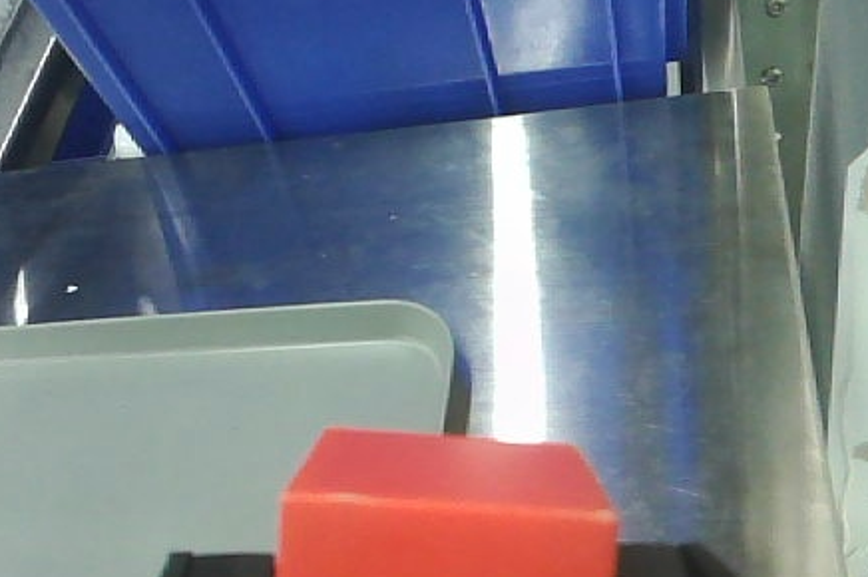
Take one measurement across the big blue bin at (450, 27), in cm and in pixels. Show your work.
Actual span ~ 32.5 cm
Endpoints: (56, 27), (683, 27)
Span in the image = 683 - 56 = 627 px
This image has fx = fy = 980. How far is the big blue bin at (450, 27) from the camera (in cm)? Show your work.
Distance = focal length * actual span / span in the image = 980 * 32.5 / 627 = 50.8 cm
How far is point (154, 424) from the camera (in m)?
0.416
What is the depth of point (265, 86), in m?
0.541
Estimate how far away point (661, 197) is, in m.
0.440
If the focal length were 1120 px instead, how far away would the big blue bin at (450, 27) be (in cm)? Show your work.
Distance = focal length * actual span / span in the image = 1120 * 32.5 / 627 = 58.1 cm
